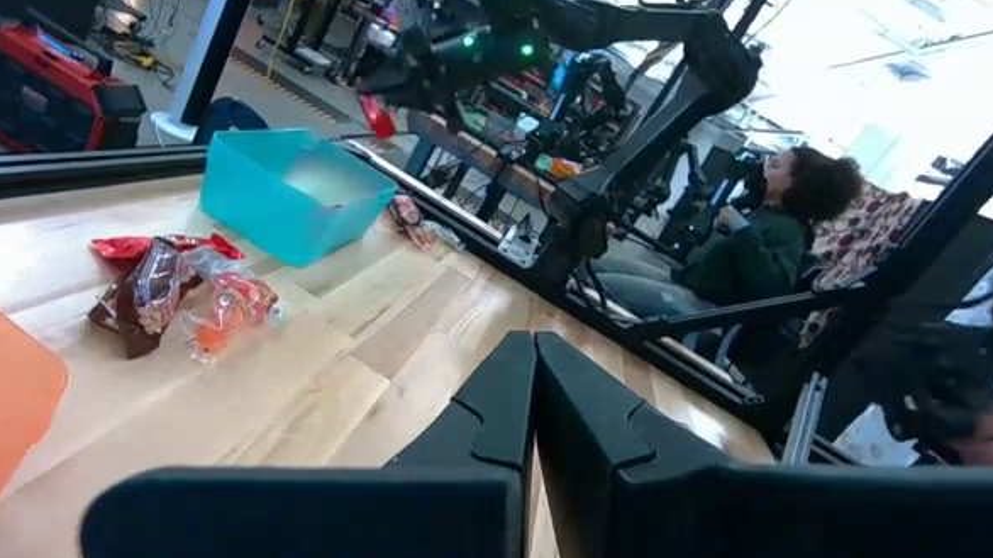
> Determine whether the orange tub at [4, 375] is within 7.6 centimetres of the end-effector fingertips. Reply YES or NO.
NO
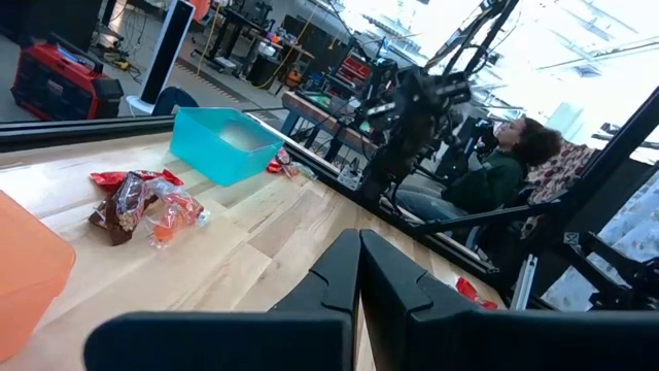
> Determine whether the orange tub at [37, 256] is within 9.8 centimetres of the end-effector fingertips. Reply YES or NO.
NO
